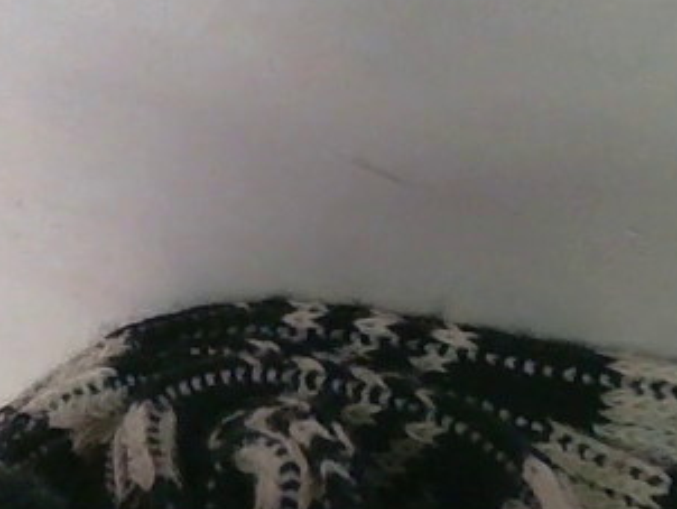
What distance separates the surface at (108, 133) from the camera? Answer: 0.076 m
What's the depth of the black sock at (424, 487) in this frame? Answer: 0.076 m
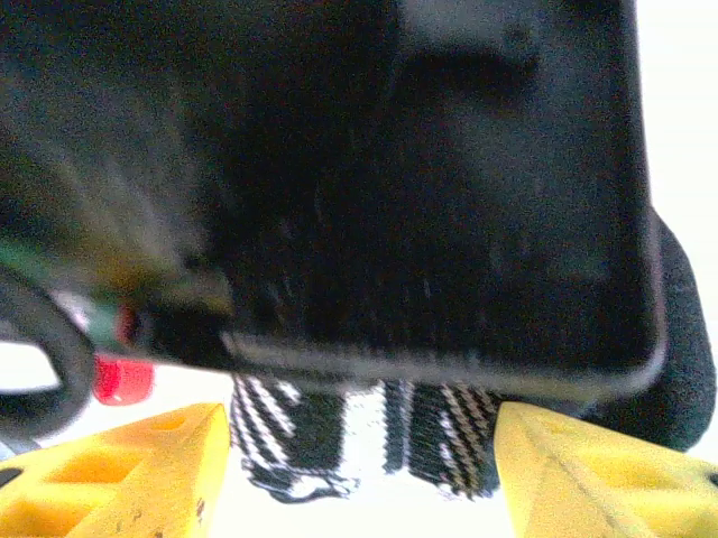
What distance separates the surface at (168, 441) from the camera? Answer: 0.068 m
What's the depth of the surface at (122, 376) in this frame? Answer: 0.183 m
